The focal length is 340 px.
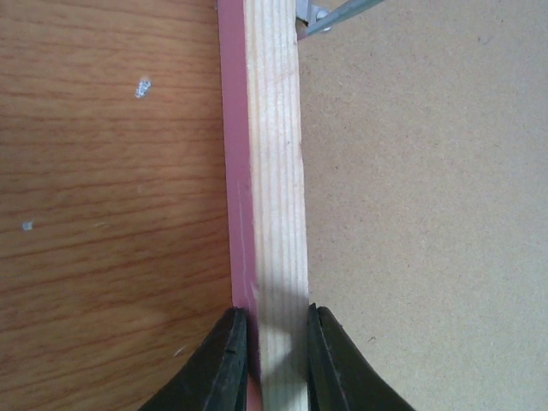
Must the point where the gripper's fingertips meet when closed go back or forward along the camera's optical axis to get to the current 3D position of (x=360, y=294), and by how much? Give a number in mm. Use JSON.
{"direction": "forward", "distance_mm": 28}

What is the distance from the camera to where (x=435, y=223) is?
0.141 metres

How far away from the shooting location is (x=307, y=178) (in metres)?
0.112

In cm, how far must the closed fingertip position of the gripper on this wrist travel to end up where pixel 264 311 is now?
1.4

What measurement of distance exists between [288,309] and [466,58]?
0.451 ft

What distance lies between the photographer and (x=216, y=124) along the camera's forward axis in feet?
0.326

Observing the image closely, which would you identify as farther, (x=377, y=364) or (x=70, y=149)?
(x=377, y=364)

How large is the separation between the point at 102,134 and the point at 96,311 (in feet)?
0.150

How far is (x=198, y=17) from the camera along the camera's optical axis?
9.6 centimetres

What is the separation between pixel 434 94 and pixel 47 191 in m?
0.143

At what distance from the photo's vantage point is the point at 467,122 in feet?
0.488

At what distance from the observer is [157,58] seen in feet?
0.300

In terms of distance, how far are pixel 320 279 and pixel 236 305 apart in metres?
0.030

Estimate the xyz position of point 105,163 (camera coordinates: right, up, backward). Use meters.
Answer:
(-0.043, 0.011, -0.086)

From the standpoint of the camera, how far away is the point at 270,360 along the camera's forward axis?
85 millimetres

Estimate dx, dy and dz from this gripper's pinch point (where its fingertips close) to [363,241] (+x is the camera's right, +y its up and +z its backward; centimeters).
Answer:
(3.3, 2.2, -2.8)

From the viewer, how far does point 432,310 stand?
138mm

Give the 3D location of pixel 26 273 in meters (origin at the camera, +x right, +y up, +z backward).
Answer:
(-0.058, -0.016, -0.079)

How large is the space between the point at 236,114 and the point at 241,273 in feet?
0.142

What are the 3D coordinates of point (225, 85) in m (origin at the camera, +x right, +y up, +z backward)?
(-0.013, 0.035, -0.096)

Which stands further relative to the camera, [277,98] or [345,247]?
[345,247]

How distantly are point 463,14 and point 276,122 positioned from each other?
12.2 cm

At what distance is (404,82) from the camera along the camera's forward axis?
132 millimetres

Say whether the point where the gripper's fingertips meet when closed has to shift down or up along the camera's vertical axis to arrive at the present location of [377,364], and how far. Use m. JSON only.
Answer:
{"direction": "down", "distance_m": 0.026}
